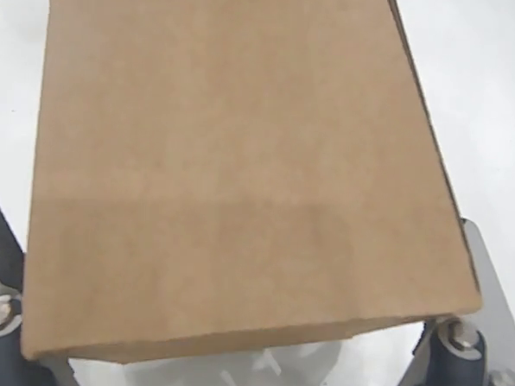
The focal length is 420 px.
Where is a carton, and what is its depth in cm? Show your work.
Position in the image: (228, 151)
Edge pixels: (36, 145), (424, 106)
Apparent size = sqrt((424 - 36)^2 + (145 - 106)^2) = 390 px
True size: about 8.2 cm
Distance from the camera = focal length * true size / apparent size = 420 * 8.2 / 390 = 8.8 cm
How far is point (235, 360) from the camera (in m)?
0.147
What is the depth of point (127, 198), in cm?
7.7
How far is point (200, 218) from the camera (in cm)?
7.6
